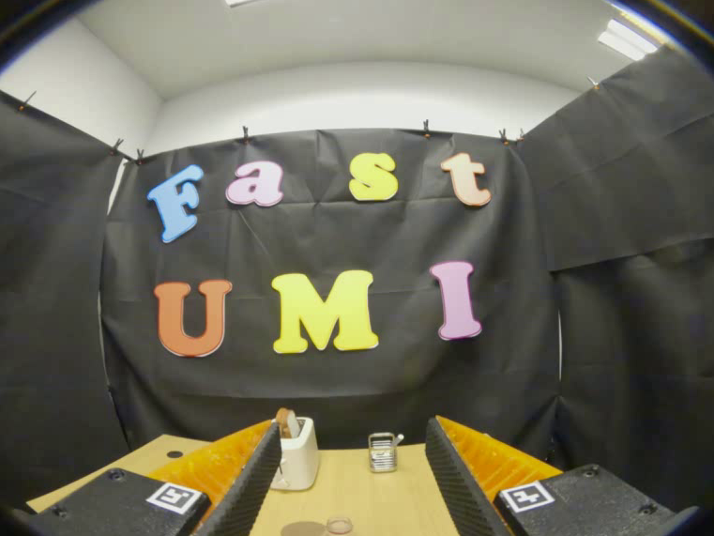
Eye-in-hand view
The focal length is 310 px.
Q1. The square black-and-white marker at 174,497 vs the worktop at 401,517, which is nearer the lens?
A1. The square black-and-white marker is nearer the lens.

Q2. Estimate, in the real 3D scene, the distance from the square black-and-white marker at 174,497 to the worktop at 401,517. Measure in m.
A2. approx 0.628m

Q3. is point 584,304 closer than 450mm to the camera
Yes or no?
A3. No

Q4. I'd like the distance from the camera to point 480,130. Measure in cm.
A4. I'd say 133.6cm.

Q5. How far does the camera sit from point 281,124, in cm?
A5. It's roughly 136.1cm from the lens.

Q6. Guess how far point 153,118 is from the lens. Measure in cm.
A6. I'd estimate 148.4cm.

